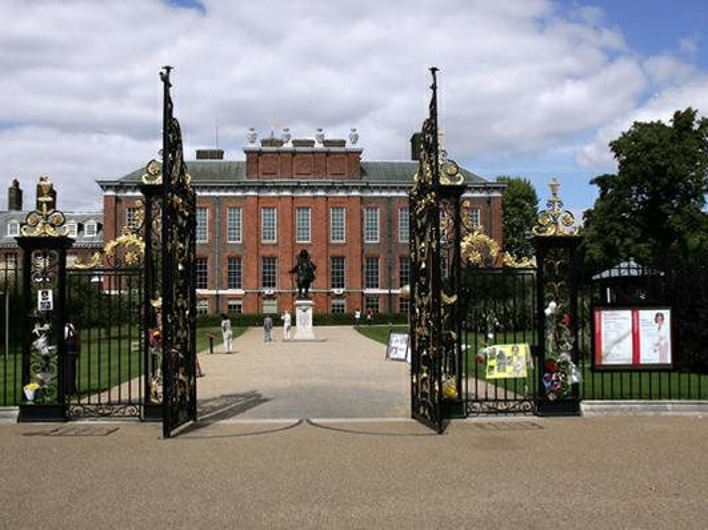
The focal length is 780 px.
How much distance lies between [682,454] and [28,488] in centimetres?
596

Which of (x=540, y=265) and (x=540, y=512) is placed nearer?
(x=540, y=512)

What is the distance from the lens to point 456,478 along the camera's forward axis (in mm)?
6633

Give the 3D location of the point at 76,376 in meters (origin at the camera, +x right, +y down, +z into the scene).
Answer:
(-4.05, 1.63, 11.19)

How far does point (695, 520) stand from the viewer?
5.51m

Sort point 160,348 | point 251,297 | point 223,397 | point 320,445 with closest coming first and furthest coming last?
1. point 320,445
2. point 160,348
3. point 223,397
4. point 251,297

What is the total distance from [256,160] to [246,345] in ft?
88.9

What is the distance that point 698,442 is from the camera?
8.31 m

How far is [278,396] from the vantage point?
1262cm

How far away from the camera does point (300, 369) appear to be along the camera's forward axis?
17.8 m

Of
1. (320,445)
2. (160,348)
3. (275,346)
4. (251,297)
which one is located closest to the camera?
(320,445)

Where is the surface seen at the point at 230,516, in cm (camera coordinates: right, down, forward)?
(-87, 177, 545)

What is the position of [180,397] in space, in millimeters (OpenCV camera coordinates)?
(-2074, 1587, 9237)

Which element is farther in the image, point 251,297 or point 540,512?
point 251,297

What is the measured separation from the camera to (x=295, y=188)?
174 feet

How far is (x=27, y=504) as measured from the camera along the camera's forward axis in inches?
225

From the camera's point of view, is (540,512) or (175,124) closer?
(540,512)

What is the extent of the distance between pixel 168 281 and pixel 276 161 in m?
45.0

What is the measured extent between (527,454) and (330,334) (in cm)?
2783

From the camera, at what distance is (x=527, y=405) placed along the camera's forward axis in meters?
10.4

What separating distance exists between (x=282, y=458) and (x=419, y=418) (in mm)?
2757

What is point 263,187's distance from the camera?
173ft

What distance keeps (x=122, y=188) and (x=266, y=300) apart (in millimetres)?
12073
